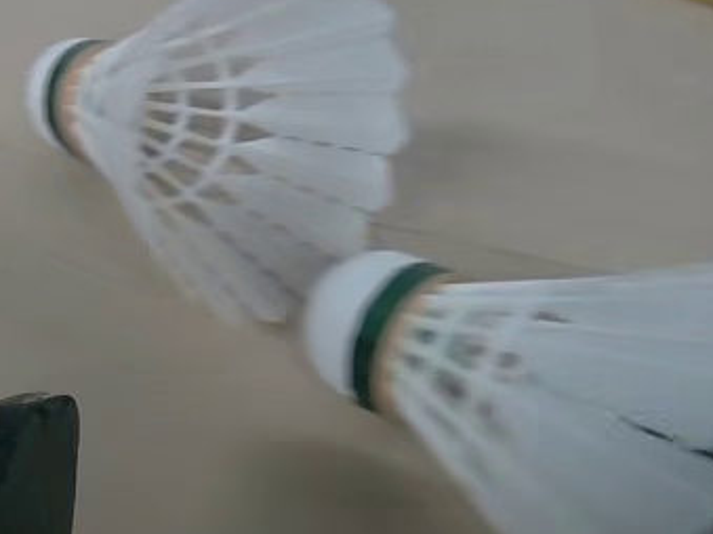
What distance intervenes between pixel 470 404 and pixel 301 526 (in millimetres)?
31

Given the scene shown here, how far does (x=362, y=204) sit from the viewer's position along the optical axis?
0.16 m

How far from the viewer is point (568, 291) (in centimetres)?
11.2

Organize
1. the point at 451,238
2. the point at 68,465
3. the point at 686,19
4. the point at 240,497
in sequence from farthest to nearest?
the point at 686,19, the point at 451,238, the point at 240,497, the point at 68,465

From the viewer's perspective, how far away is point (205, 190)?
14.6 cm

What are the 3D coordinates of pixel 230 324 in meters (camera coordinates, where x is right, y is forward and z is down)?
(-0.023, 0.148, 0.011)

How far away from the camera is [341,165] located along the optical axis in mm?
156

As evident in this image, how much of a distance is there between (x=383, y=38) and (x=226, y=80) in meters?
0.03

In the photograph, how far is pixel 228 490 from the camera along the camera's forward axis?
118 mm

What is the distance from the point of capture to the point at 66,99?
0.16m

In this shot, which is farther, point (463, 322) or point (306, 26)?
point (306, 26)

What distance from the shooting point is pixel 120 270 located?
156 mm

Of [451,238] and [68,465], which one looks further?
[451,238]

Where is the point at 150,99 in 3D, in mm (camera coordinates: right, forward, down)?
(-37, 146, -29)

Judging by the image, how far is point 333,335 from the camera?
125 mm

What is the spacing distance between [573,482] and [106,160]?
0.332ft

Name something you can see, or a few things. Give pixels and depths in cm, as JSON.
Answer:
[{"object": "white shuttlecock", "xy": [585, 404], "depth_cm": 9.5}]

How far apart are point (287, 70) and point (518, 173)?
5.5 cm
